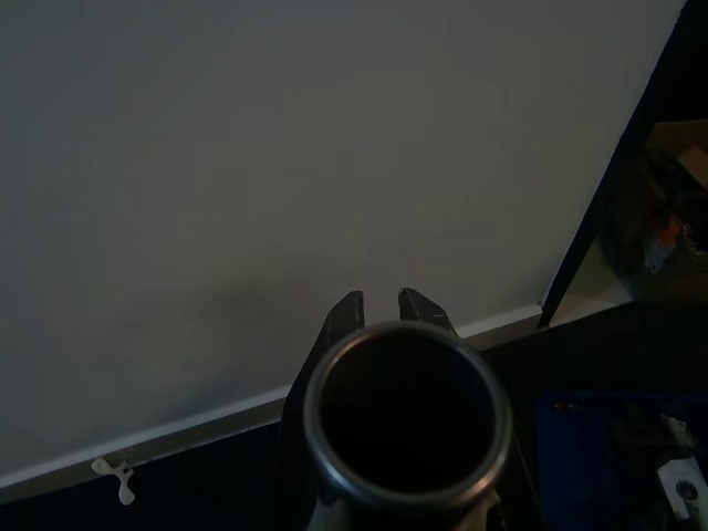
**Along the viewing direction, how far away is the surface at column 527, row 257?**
approx. 0.584 metres

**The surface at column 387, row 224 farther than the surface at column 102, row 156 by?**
approx. 0.144 metres

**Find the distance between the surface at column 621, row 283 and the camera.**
approx. 0.834 metres

